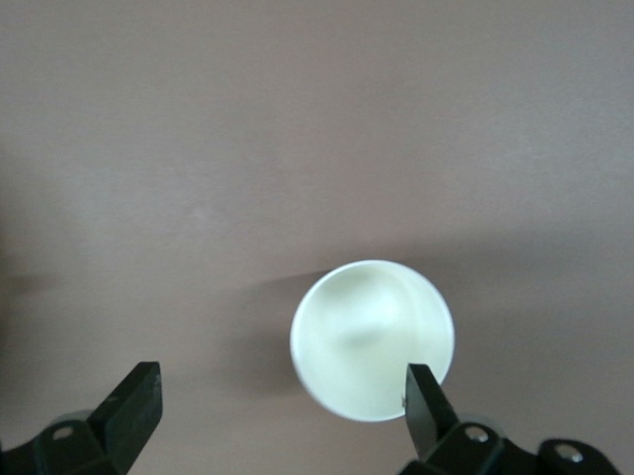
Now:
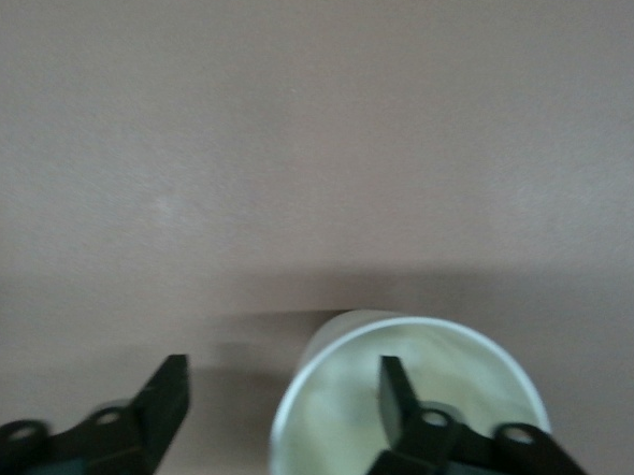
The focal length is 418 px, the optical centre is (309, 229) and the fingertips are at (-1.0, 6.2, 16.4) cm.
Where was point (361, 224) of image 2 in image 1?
[338, 207]
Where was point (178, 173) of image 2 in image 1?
[206, 190]
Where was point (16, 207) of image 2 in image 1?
[98, 230]
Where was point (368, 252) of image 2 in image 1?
[345, 226]
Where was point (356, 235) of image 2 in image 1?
[335, 216]
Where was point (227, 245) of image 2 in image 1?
[247, 235]
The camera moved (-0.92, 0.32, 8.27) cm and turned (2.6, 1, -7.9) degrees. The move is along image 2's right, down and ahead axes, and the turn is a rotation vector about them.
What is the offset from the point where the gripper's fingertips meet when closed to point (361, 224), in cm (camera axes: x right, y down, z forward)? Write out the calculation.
Same point in image 1: (338, 207)
Lens distortion: small
Corrected for the turn = (338, 207) rotated by (-2.6, -1, 7.9) degrees = (332, 230)
Parallax in x = 332 - 361 = -29 px
Pixels from centre = 332 - 309 = 23 px
Depth = (focal length * move right - pixels from centre * move ahead) / parallax = (418 * (-0.92) - 23 * 8.27) / (-29) = (-384.56 - 190.21) / (-29) = -574.77 / (-29) = 19.8 cm
Right of the camera = (x - centre x) * depth / focal length = (361 - 309) * 19.8 / 418 = 2.5 cm
Down from the camera = (y - centre y) * depth / focal length = (224 - 229) * 19.8 / 418 = -0.2 cm
Offset = (right, down, depth) - fingertips = (2.5, -0.2, 19.8) - (-1.0, 6.2, 16.4) = (3.5, -6.4, 3.4) cm
Would the fingertips close on that exact spot? no
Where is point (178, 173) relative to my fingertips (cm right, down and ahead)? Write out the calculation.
Same point in image 1: (206, 190)
Lens distortion: small
Corrected for the turn = (206, 190) rotated by (-2.6, -1, 7.9) degrees = (204, 195)
Parallax in x = 204 - 178 = 26 px
Pixels from centre = 204 - 309 = -105 px
Depth = (focal length * move right - pixels from centre * move ahead) / parallax = (418 * (-0.92) - (-105) * 8.27) / 26 = (-384.56 - (-868.35)) / 26 = 483.79 / 26 = 18.6 cm
Right of the camera = (x - centre x) * depth / focal length = (178 - 309) * 18.6 / 418 = -5.8 cm
Down from the camera = (y - centre y) * depth / focal length = (173 - 229) * 18.6 / 418 = -2.5 cm
Offset = (right, down, depth) - fingertips = (-5.8, -2.5, 18.6) - (-1.0, 6.2, 16.4) = (-4.8, -8.7, 2.2) cm
Would the fingertips close on that exact spot? no
